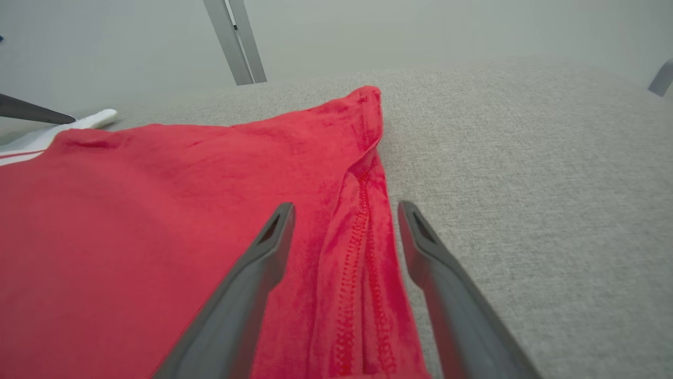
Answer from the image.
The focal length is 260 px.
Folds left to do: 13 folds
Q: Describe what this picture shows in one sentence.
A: A red cloth with a stitched, folded edge lies on a speckled grey surface, with two grey gripper fingers reaching in from the bottom of the view.
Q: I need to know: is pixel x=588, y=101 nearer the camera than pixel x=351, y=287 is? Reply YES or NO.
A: NO.
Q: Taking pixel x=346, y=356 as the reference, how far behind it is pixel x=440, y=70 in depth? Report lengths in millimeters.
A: 192
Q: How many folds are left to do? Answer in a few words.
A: 13 folds
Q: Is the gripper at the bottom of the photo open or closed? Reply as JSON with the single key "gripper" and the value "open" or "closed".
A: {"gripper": "open"}
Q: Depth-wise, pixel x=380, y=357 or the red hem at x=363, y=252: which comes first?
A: pixel x=380, y=357
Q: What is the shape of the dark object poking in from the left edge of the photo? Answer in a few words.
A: Long, tapering to a point
